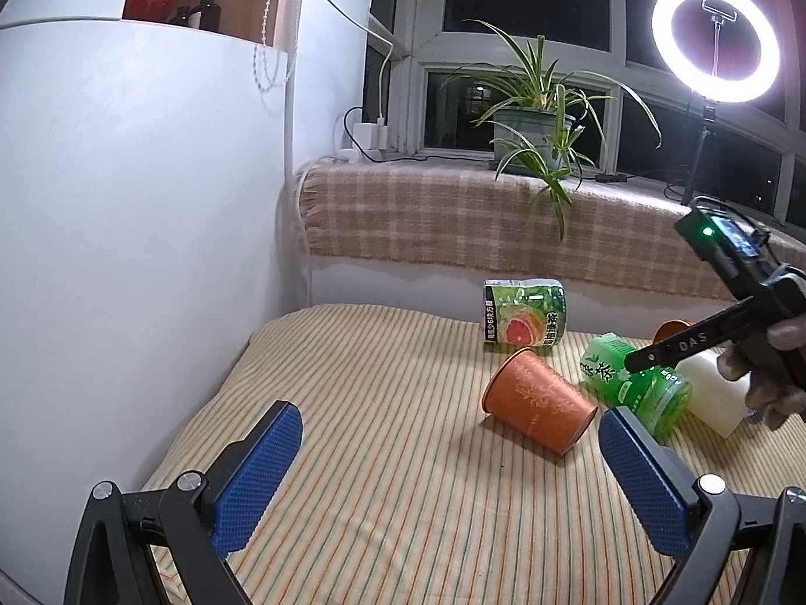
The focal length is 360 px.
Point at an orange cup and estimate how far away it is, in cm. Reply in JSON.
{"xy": [528, 395], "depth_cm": 27.5}
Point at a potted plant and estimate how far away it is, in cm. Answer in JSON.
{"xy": [534, 130], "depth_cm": 51.7}
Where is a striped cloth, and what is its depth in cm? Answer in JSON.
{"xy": [422, 542], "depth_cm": 20.2}
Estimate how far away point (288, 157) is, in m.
0.471
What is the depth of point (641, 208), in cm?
43.5
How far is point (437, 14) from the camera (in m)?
0.908
